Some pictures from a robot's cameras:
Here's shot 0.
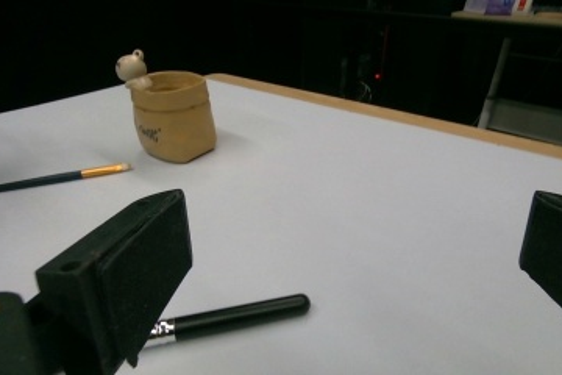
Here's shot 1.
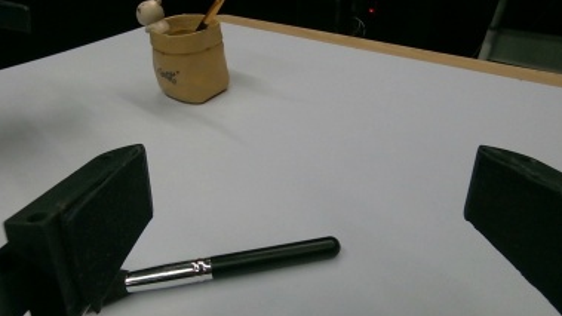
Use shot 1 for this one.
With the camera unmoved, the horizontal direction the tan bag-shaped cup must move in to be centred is right.
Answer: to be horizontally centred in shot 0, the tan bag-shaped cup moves right.
